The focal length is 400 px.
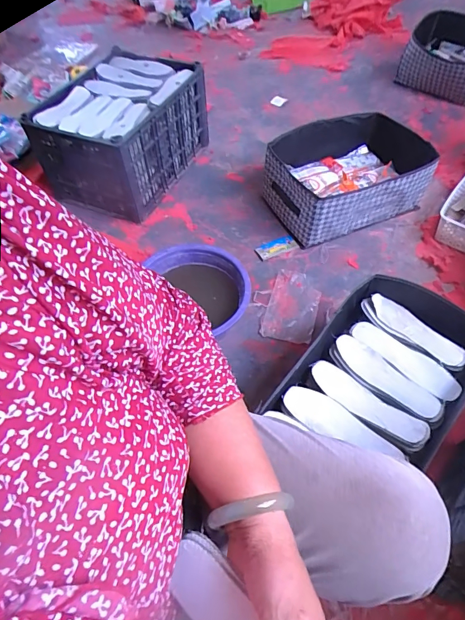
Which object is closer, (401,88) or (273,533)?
(273,533)

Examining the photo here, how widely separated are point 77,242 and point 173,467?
0.587 feet

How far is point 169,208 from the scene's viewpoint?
1.34 meters

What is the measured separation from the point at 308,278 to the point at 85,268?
882mm

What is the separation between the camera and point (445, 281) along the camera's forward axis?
1.10 m

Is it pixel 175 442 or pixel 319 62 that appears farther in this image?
pixel 319 62

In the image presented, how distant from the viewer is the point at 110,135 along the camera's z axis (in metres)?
1.14

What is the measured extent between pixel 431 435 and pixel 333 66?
1.97m

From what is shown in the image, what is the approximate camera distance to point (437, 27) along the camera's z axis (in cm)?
156.0

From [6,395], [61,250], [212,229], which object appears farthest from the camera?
[212,229]

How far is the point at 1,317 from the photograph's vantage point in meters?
0.21

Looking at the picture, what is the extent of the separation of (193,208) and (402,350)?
82.5cm

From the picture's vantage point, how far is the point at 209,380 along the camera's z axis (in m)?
0.37

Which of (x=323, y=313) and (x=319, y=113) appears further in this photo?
(x=319, y=113)

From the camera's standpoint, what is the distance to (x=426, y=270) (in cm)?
110.8

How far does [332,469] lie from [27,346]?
0.29m

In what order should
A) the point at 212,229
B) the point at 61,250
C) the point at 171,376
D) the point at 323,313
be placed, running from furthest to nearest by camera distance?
the point at 212,229 → the point at 323,313 → the point at 171,376 → the point at 61,250

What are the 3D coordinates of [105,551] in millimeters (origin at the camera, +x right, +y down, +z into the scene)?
(-77, 147, 241)

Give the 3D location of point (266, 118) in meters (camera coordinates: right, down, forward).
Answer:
(0.142, -0.802, 1.652)

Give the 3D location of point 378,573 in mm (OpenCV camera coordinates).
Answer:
(128, 232, 346)

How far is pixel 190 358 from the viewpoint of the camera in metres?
0.38

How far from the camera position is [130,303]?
30.2 cm

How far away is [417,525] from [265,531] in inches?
5.40
